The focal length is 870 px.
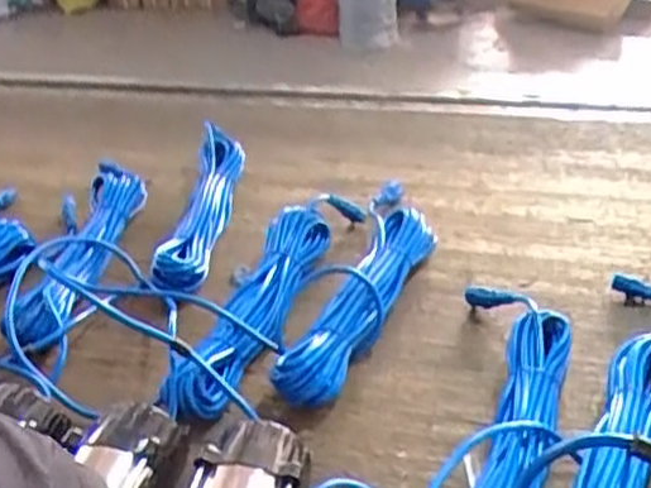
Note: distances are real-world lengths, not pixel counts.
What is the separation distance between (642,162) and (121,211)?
782mm

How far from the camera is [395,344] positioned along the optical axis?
98.4cm

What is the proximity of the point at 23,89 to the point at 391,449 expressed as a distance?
1.238 m

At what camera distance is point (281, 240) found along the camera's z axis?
1.101 metres

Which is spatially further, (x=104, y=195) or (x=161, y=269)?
(x=104, y=195)

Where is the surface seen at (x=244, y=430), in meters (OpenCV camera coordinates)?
(-0.071, 0.163, 0.757)

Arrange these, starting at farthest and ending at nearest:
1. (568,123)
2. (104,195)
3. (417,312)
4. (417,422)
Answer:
(568,123) → (104,195) → (417,312) → (417,422)

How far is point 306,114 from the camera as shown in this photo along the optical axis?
5.116 ft

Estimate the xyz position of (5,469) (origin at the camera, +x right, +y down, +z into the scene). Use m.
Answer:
(-0.132, 0.093, 0.357)

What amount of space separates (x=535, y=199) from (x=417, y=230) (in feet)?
0.769

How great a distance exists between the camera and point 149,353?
0.981m

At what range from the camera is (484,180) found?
1.266m

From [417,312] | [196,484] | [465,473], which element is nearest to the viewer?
[196,484]

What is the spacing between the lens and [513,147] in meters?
1.397

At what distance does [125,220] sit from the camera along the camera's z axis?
3.888 ft

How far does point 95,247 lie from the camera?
1.120m

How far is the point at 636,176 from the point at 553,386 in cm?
53.5

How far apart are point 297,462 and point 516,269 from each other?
1.517 feet

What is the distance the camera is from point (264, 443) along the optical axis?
2.419 feet

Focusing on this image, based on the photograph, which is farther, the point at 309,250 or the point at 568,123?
the point at 568,123

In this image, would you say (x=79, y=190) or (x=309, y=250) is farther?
(x=79, y=190)

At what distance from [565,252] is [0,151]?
990mm

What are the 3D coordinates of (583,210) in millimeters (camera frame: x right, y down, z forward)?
(353, -46, 1192)
